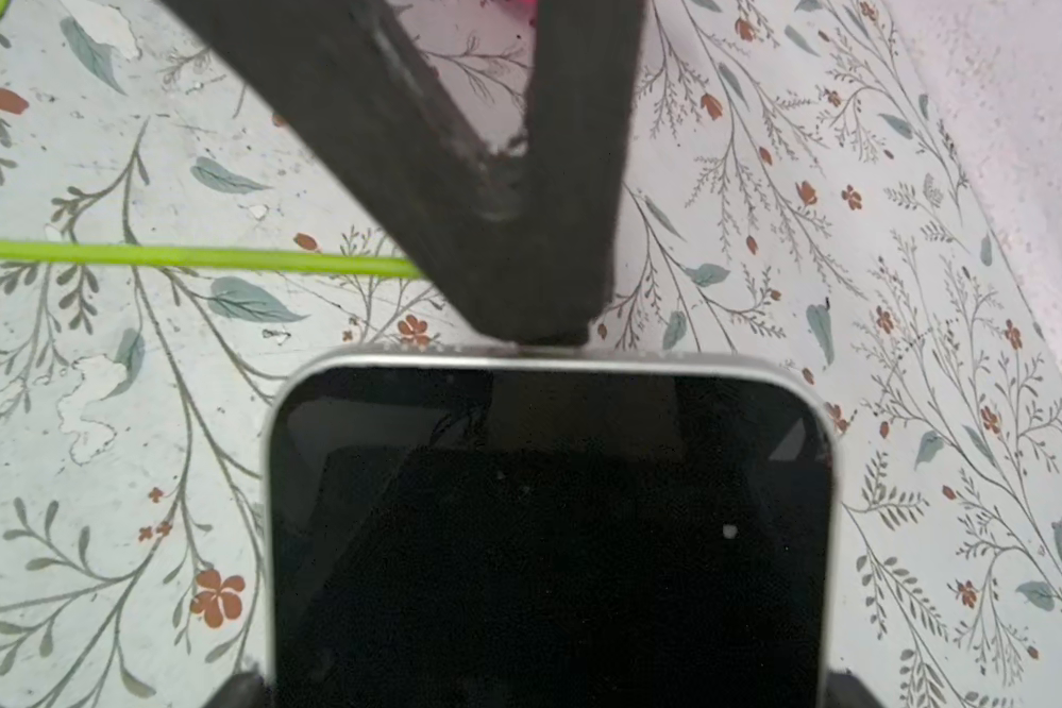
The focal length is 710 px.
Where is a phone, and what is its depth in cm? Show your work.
Location: (549, 531)
Edges: (271, 657), (824, 657)
Size in the image = 824 - 271 = 553 px
Physical size ~ 7.4 cm
Distance from the camera = focal length * physical size / size in the image = 710 * 7.4 / 553 = 9.5 cm
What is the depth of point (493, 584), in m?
0.095
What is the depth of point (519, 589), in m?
0.095
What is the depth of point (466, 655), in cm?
9.6
